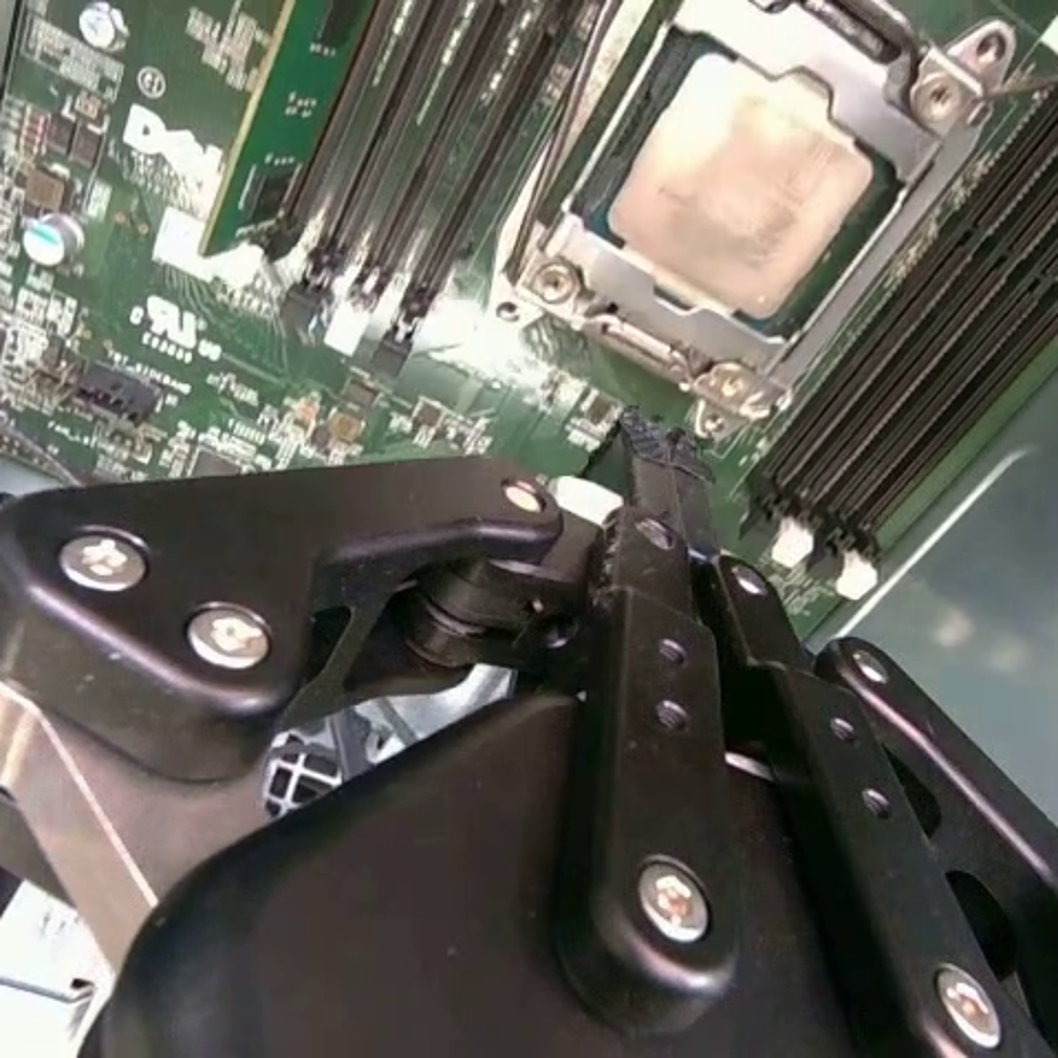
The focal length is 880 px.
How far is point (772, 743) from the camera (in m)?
0.095
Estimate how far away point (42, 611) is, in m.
0.063
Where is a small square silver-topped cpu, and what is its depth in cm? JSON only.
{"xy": [743, 186], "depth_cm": 17.4}
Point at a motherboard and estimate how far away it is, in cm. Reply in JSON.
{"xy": [208, 236], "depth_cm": 15.3}
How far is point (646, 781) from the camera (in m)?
0.073
